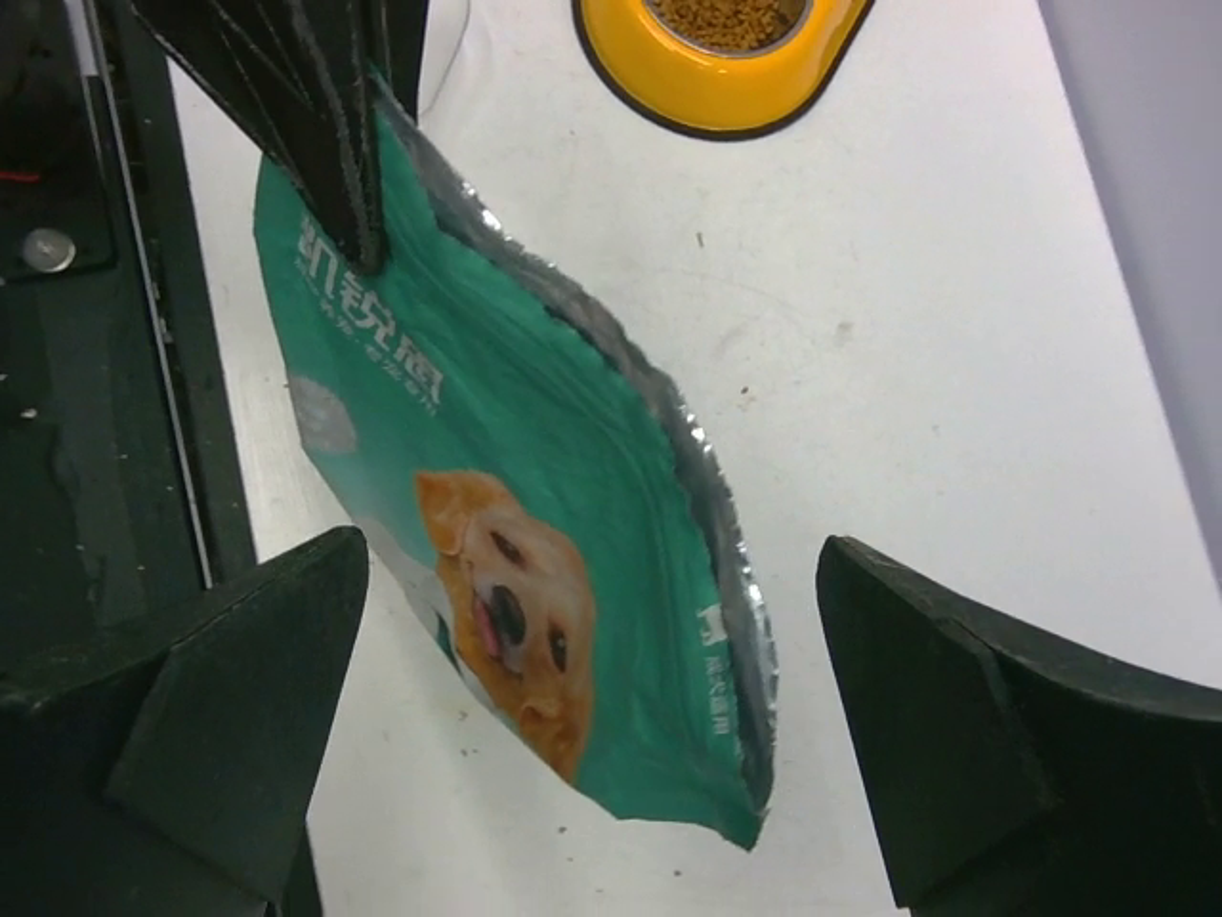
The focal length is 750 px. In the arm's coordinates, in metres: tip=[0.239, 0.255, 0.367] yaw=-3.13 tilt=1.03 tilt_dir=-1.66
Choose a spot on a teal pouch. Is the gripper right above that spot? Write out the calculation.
Teal pouch: pixel (524, 469)
Where the gripper would land: (564, 556)
Offset right in the image ≈ -0.012 m
Offset up in the image ≈ 0.023 m
Image right, in the arm's axes = (cos(yaw), sin(yaw)) = (cos(-3.13), sin(-3.13)) = (-1.000, -0.012)
Image up, in the arm's axes = (-sin(yaw), cos(yaw)) = (0.012, -1.000)
Move = offset right · image right + offset up · image up = -0.012 · (-1.000, -0.012) + 0.023 · (0.012, -1.000) = (0.012, -0.023) m
New position = tip + move = (0.239, 0.255) + (0.012, -0.023) = (0.251, 0.232) m
Length of the move = √(0.012² + (-0.023)²) = 0.026 m
Lined up (within 0.02 m)? 0.026 ≥ 0.02, so no
